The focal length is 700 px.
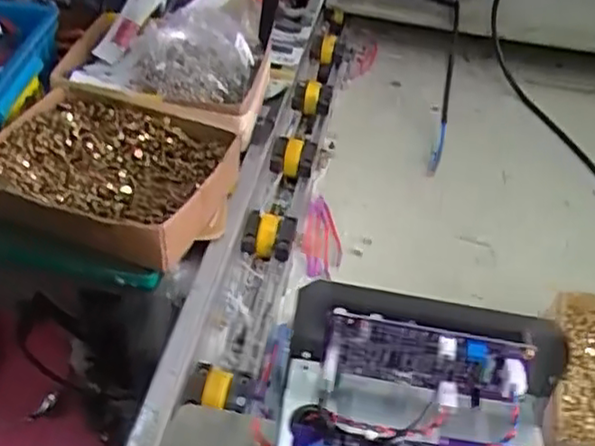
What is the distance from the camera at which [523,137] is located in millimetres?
1107

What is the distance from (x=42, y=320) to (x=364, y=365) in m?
0.671

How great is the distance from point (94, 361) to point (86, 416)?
9.5cm

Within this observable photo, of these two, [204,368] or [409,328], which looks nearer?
[409,328]

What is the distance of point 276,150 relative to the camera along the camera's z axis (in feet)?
3.080

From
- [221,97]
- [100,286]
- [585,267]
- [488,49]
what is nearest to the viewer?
[100,286]

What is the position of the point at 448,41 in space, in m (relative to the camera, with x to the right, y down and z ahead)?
(0.278, -0.334, 1.279)

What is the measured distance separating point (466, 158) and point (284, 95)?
0.428 m

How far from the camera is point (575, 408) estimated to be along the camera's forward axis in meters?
0.625

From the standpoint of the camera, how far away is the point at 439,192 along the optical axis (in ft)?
4.679

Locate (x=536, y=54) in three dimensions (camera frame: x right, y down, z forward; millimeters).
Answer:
(431, -303, 1248)

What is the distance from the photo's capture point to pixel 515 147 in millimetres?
1119

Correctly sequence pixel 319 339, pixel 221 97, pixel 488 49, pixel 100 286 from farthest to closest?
pixel 488 49 → pixel 221 97 → pixel 100 286 → pixel 319 339

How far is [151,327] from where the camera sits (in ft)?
2.212

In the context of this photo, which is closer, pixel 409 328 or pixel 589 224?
pixel 409 328

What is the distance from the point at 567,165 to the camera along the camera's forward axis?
98.1 cm

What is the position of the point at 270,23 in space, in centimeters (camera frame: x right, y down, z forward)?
(-4.1, -30.5, 106.4)

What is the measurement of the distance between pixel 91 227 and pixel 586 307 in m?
0.495

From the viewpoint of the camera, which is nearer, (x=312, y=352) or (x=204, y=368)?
(x=312, y=352)

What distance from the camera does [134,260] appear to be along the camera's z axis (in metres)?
0.636

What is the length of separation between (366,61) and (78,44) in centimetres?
61.4

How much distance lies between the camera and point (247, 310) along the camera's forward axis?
2.267 ft

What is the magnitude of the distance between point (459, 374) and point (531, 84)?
0.898 m
